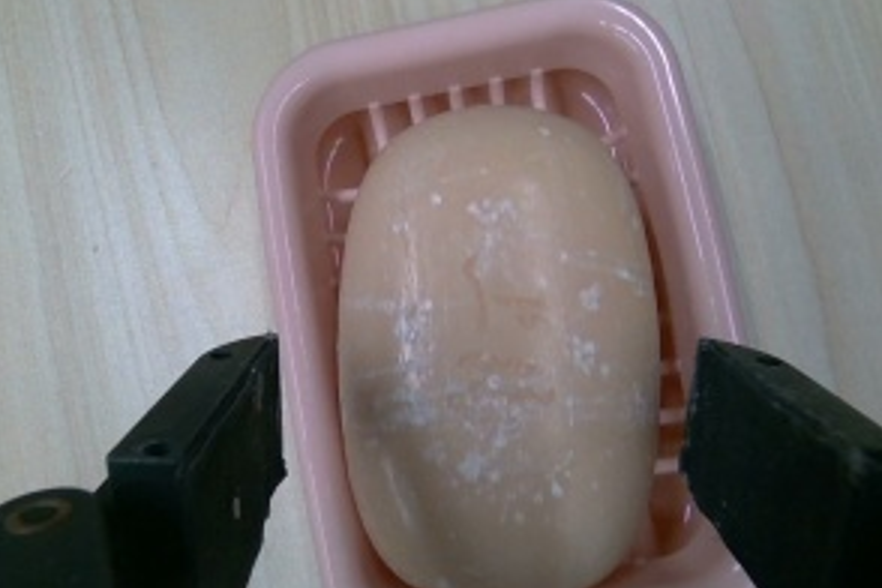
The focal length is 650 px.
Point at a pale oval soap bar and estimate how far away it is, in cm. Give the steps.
Position in the image: (496, 337)
Endpoints: (340, 357), (658, 357)
Size in pixels = 658 - 340 = 318 px
Physical size: about 5.7 cm
Depth = focal length * physical size / size in pixels = 650 * 5.7 / 318 = 11.7 cm
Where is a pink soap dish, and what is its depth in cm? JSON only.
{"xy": [562, 52], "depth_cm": 12.9}
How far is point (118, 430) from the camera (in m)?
0.161
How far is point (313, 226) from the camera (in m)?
0.130
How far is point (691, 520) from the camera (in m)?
0.129
